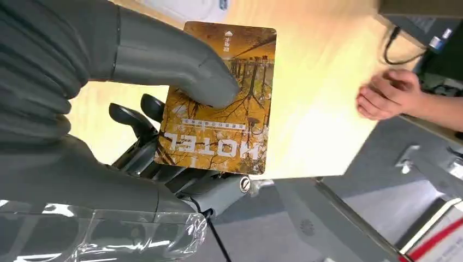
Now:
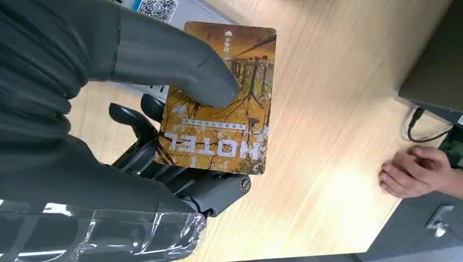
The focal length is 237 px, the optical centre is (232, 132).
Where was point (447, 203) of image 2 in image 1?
[415, 143]
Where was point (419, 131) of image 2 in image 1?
[394, 55]
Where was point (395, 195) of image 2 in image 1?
[370, 117]
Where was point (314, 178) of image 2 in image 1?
[297, 99]
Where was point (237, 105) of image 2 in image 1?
moved
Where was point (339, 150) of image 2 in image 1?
[320, 71]
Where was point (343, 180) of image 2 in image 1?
[324, 103]
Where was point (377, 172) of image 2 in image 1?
[355, 97]
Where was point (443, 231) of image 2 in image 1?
[408, 169]
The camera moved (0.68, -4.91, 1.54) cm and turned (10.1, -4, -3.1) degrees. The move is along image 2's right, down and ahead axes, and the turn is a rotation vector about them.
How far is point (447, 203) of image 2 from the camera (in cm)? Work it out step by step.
Match in image 1: (415, 143)
Lens distortion: small
With the camera's turn undone = (415, 143) rotated by (-10.1, 4, 3.1) degrees = (447, 199)
Disparity in y = 199 - 203 = -4 px, too small to triangulate
Depth ≈ 268.6 cm
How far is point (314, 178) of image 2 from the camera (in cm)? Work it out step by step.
Match in image 1: (297, 99)
Lens distortion: small
With the camera's turn undone = (297, 99) rotated by (-10.1, 4, 3.1) degrees = (315, 145)
Disparity in y = 145 - 178 = -33 px
Pixels from centre = 145 - 132 = 13 px
Depth = (focal length · move down - pixels from centre · move ahead) / disparity = (237 · (-4.91) - 13 · 1.54) / (-33) = (-1163.67 - 20.02) / (-33) = -1183.69 / (-33) = 35.9 cm
